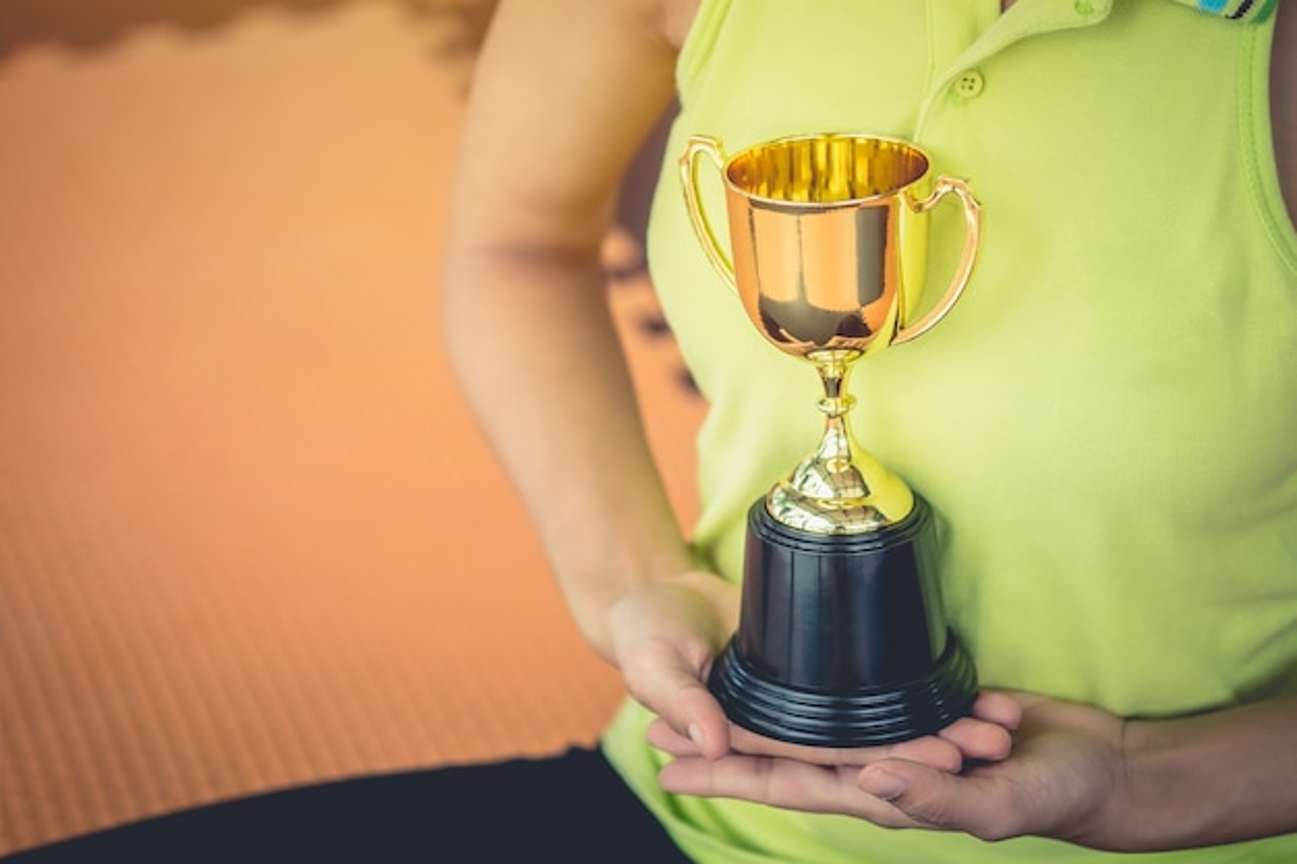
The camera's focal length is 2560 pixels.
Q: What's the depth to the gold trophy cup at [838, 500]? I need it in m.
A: The depth is 0.931 m.
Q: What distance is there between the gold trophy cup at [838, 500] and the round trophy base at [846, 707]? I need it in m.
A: approx 0.078 m
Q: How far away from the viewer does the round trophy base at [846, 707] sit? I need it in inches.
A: It's about 37.2 in away.
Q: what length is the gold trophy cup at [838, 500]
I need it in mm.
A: Around 223 mm, longest side.
